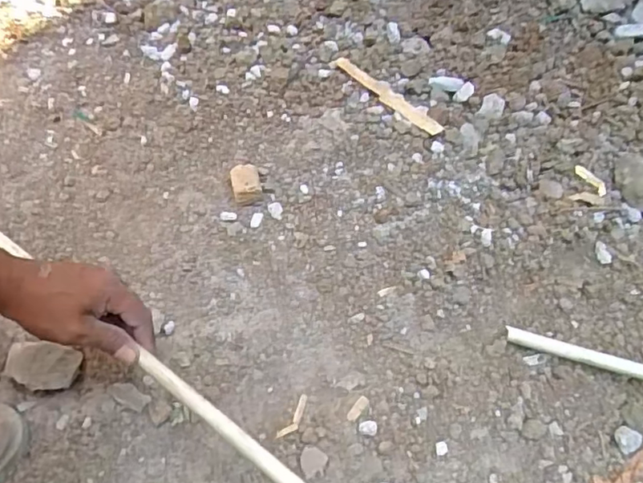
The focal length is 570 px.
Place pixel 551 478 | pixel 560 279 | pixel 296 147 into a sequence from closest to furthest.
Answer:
pixel 551 478
pixel 560 279
pixel 296 147

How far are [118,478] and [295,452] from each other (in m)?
0.169

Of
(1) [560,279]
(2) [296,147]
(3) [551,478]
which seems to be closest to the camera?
(3) [551,478]

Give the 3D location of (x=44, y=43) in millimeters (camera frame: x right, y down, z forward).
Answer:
(-476, -339, 982)

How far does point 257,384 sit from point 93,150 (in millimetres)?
438

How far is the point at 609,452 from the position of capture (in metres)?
0.560

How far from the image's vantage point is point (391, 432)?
0.568m

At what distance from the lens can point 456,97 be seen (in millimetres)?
832

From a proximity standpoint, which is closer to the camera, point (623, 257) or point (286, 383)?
point (286, 383)

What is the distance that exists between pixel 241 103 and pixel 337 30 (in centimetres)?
21.2

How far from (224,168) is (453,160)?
310 mm

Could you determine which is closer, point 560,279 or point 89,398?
point 89,398

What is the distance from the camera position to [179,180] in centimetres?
78.1

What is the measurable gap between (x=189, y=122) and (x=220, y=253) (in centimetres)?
24.5

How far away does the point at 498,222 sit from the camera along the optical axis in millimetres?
707

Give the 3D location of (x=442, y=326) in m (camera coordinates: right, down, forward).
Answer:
(0.134, 0.094, 0.633)

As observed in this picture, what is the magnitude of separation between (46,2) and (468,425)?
1.028 metres

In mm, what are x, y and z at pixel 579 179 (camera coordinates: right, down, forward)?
(334, -80, 740)

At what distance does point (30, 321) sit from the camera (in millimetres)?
486

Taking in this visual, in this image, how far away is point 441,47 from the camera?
0.876 meters

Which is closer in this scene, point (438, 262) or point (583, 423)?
point (583, 423)

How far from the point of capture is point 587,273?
0.668 m

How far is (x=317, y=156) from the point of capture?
777 mm
